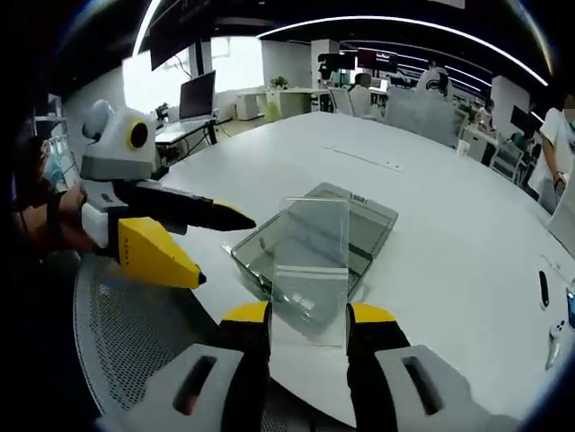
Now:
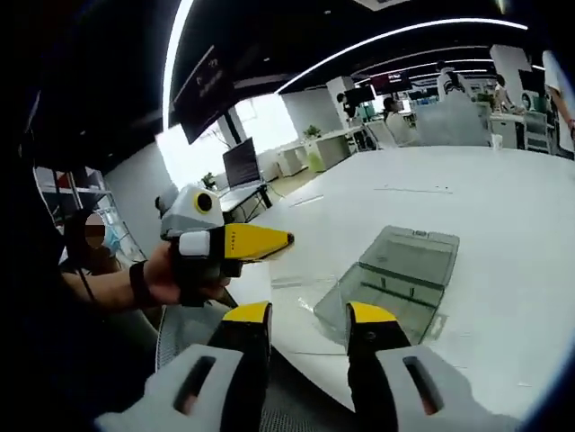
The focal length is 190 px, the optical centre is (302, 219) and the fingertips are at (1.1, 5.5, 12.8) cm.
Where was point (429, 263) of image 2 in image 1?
[361, 230]
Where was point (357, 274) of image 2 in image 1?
[284, 223]
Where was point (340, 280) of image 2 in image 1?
[265, 226]
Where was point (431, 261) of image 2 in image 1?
[363, 228]
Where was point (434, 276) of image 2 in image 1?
[363, 244]
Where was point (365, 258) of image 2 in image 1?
[294, 209]
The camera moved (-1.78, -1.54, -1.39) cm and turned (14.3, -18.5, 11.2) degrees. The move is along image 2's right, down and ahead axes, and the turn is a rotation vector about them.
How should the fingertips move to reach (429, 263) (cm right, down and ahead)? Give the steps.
In image 1: (361, 230)
Lens distortion: too large to triangulate
Depth by eye ≈ 27.9 cm
Right of the camera ≈ 22.9 cm
Down from the camera ≈ 7.8 cm
From the fingertips = (right, down, depth) − fingertips = (22.9, 7.8, 27.9) − (1.1, 5.5, 12.8) = (21.8, 2.3, 15.1) cm
Would the fingertips close on that exact spot? no
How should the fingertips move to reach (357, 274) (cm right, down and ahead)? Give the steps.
In image 1: (284, 223)
Lens distortion: small
Corrected for the turn = (284, 223) rotated by (-14.3, 18.5, -11.2) degrees = (353, 270)
Parallax in x = 353 − 357 = -4 px, too small to triangulate
Depth by eye ≈ 31.2 cm
Right of the camera ≈ 9.5 cm
Down from the camera ≈ 9.4 cm
From the fingertips = (right, down, depth) − fingertips = (9.5, 9.4, 31.2) − (1.1, 5.5, 12.8) = (8.4, 3.9, 18.4) cm
Would the fingertips close on that exact spot? no
